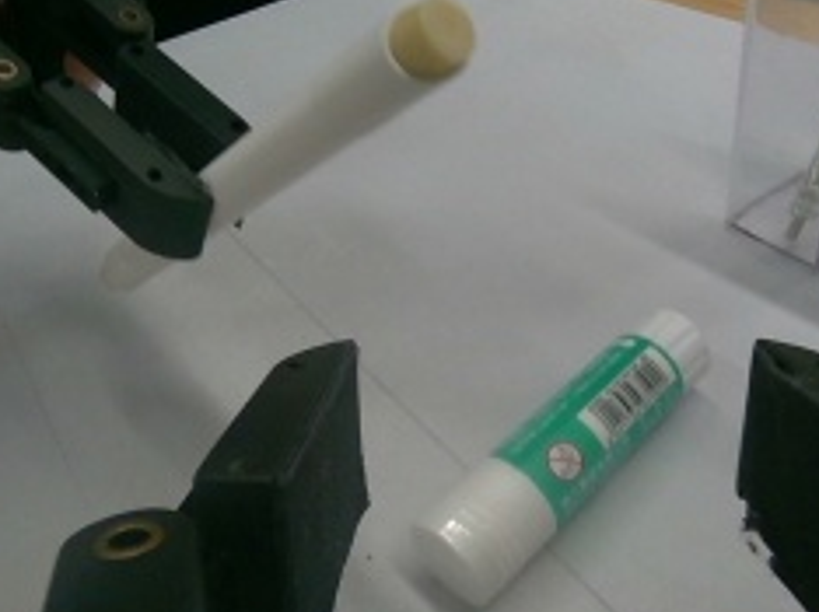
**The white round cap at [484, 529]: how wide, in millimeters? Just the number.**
31

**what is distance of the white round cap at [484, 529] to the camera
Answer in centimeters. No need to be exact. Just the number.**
17

